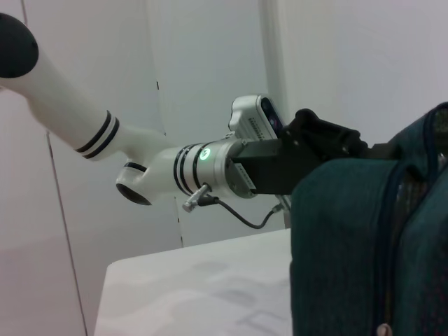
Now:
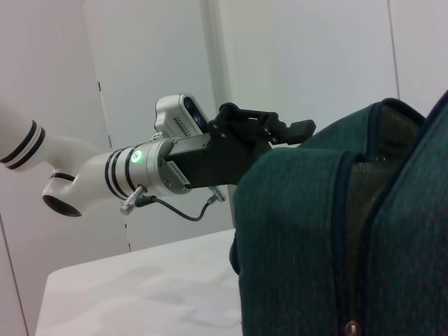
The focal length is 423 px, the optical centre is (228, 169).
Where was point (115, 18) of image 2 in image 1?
[181, 16]
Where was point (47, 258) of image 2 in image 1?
[106, 248]
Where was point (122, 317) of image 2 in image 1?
[185, 311]
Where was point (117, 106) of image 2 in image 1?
[178, 102]
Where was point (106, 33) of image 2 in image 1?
[171, 31]
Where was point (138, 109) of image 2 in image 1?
[198, 106]
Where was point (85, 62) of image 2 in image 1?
[149, 59]
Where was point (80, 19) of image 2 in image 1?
[146, 18]
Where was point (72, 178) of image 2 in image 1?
[144, 169]
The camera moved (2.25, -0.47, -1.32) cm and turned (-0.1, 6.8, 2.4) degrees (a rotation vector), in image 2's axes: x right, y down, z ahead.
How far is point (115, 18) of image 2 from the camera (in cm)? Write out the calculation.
Same point in image 1: (181, 16)
Lens distortion: small
Without the rotation = (181, 16) rotated by (0.1, -6.8, -2.4) degrees = (123, 15)
Disparity in x = 123 − 115 = 8 px, too small to triangulate
Depth by eye ≈ 135.7 cm
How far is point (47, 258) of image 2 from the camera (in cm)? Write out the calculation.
Same point in image 1: (106, 248)
Lens distortion: small
Without the rotation = (106, 248) rotated by (0.1, -6.8, -2.4) degrees = (53, 257)
Disparity in x = 53 − 47 = 6 px, too small to triangulate
Depth by eye ≈ 153.0 cm
